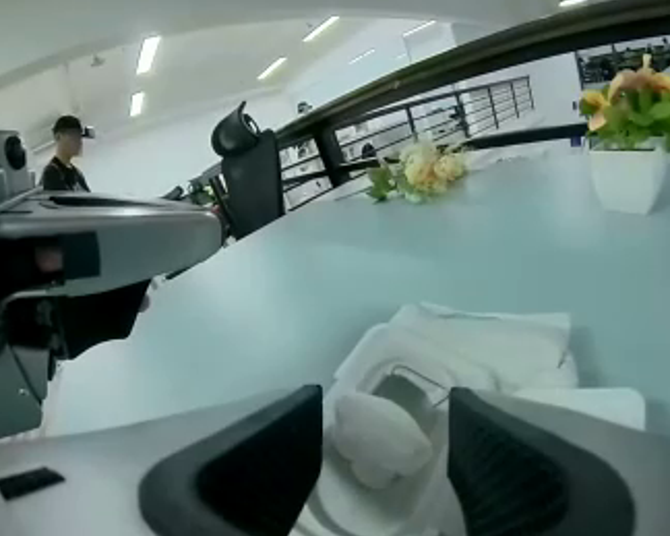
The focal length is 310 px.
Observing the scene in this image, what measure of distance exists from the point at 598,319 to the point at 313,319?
22.9 centimetres

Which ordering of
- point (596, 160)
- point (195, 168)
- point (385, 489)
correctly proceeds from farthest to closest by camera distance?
point (195, 168) → point (596, 160) → point (385, 489)

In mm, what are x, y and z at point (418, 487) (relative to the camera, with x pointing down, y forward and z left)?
(81, 100, -27)

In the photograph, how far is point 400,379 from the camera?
0.433ft

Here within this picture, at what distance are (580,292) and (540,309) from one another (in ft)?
0.108

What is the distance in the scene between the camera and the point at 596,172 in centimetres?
23.1

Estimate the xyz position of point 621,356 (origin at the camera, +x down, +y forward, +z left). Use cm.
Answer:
(5.2, 12.3, -15.0)

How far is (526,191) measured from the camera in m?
0.364

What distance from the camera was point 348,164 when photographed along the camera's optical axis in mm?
1097

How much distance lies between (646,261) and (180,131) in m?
6.307

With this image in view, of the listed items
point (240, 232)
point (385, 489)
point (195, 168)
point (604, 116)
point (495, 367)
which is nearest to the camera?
point (385, 489)

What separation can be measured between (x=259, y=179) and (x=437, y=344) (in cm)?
117.9

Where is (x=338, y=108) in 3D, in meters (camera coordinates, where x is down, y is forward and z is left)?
(-0.511, 0.933, 0.002)

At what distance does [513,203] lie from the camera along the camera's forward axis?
1.130ft

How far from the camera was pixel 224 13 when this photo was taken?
217.3 centimetres

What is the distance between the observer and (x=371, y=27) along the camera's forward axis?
179.88 inches

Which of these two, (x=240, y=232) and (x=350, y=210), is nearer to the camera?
(x=350, y=210)

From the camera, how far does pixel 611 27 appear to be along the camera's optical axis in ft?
1.023

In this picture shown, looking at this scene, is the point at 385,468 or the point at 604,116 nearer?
the point at 385,468

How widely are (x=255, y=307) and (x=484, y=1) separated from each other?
5.903m

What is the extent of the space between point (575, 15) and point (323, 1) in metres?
3.224

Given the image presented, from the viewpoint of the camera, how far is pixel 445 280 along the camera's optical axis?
26.2 cm

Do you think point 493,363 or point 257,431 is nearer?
point 257,431
